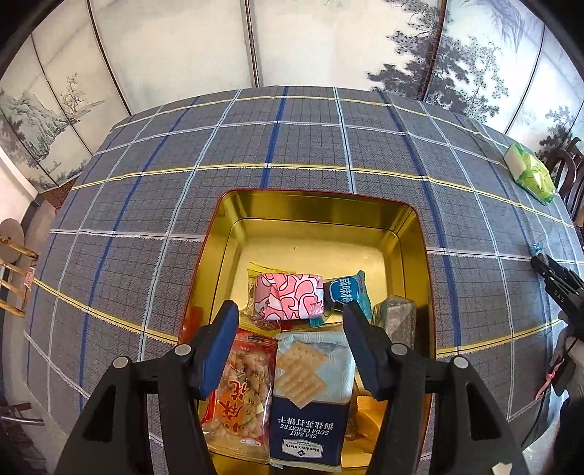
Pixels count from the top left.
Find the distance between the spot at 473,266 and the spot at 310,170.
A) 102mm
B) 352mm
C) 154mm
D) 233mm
D)

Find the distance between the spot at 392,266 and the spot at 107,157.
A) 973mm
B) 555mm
B)

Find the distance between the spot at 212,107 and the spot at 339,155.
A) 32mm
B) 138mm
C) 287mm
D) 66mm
C)

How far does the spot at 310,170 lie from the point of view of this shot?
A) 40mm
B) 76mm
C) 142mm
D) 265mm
D)

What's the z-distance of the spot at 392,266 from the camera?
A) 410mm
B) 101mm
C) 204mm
C)

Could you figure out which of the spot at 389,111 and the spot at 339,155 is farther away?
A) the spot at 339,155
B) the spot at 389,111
B)

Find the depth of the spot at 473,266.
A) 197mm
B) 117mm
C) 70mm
A)

